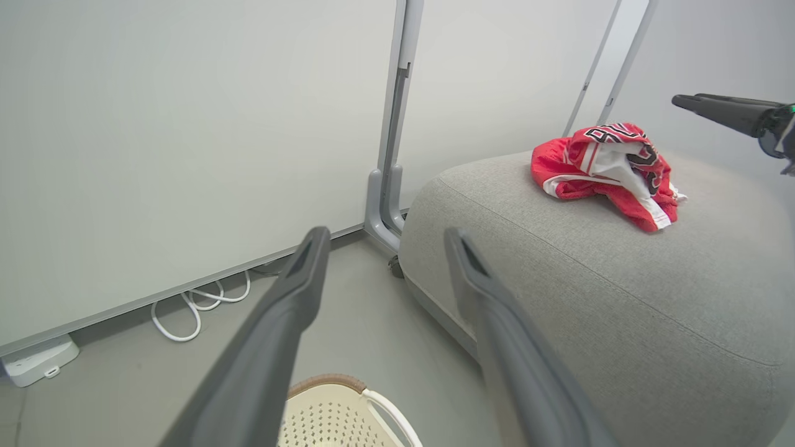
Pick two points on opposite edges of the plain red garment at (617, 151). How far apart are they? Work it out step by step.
Physical size ≈ 10.8 cm
Edges: (602, 193), (629, 122)
Size in pixels = √((629 − 602)² + (193 − 122)²) = 76 px
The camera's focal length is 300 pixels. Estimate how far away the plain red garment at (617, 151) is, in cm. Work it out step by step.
Distance from the camera = focal length × physical size ÷ size in pixels = 300 × 10.8 ÷ 76 = 42.6 cm
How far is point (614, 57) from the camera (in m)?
1.243
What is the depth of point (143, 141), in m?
0.445
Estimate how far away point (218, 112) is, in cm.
49.6
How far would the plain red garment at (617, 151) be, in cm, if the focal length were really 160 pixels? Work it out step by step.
Distance from the camera = focal length × physical size ÷ size in pixels = 160 × 10.8 ÷ 76 = 22.7 cm
